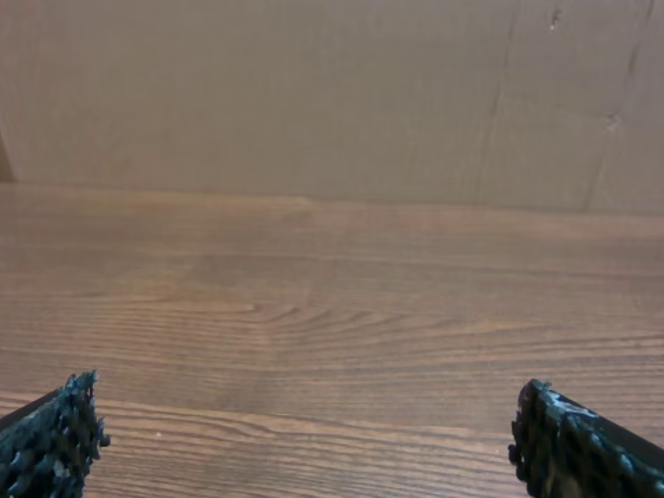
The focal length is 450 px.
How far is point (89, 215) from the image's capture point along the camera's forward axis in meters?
0.56

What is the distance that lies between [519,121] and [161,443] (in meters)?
0.53

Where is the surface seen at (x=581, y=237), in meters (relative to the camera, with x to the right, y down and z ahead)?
(0.295, -0.014, 0.542)

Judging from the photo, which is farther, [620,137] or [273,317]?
[620,137]

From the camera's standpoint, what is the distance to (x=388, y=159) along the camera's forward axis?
0.59m

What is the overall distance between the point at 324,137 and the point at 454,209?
19.5 cm

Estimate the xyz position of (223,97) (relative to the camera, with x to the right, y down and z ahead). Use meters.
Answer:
(-0.138, -0.192, 0.563)

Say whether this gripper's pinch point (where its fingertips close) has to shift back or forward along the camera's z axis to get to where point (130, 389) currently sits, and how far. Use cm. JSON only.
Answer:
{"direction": "forward", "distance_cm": 21.9}

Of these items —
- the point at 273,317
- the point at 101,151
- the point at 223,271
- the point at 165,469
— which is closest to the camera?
the point at 165,469

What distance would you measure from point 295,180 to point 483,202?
258mm

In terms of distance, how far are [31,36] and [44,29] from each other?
0.87 inches

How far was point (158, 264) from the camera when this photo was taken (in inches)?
18.09

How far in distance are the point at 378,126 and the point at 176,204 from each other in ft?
0.93

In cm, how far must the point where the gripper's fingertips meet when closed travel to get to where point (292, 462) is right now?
20.1

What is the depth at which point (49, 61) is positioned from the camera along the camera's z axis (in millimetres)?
551

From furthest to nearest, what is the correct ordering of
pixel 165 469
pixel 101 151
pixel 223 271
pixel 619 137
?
pixel 101 151
pixel 619 137
pixel 223 271
pixel 165 469

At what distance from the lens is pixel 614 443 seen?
7.1 cm

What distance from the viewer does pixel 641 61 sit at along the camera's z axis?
1.726 feet

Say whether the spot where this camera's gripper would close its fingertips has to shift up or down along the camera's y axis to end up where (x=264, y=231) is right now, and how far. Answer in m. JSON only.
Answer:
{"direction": "up", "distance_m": 0.054}

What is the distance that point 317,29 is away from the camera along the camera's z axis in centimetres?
52.0

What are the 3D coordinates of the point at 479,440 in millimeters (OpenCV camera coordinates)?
(94, 122, 289)

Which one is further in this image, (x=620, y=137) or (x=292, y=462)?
(x=620, y=137)

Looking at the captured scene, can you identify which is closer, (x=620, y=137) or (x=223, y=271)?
(x=223, y=271)

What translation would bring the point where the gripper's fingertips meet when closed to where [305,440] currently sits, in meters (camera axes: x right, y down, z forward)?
(-0.012, 0.088, 0.189)

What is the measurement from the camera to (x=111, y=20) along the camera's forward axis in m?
0.52

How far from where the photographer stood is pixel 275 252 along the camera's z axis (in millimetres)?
489

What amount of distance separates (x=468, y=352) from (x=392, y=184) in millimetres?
304
